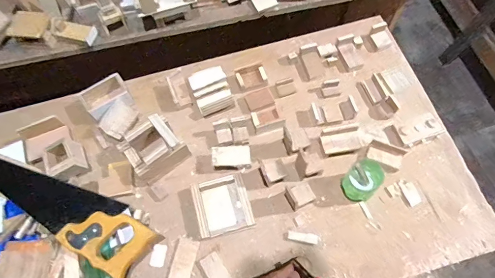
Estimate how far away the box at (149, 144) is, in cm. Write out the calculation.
Edges: (134, 177), (179, 140)
Physical size ≈ 10.9 cm
Size in pixels = √((179 − 134)² + (177 − 140)²) = 58 px
Focal length ≈ 340 px
Depth = focal length × physical size / size in pixels = 340 × 10.9 / 58 = 63.9 cm
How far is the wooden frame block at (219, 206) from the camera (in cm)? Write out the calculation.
Edges: (196, 213), (249, 199)
Physical size ≈ 9.9 cm
Size in pixels = √((249 − 196)² + (213 − 199)²) = 55 px
Depth = focal length × physical size / size in pixels = 340 × 9.9 / 55 = 61.2 cm
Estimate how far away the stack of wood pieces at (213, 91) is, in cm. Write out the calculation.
Edges: (204, 69), (219, 111)
Physical size ≈ 9.3 cm
Size in pixels = √((219 − 204)² + (111 − 69)²) = 45 px
Depth = focal length × physical size / size in pixels = 340 × 9.3 / 45 = 70.3 cm
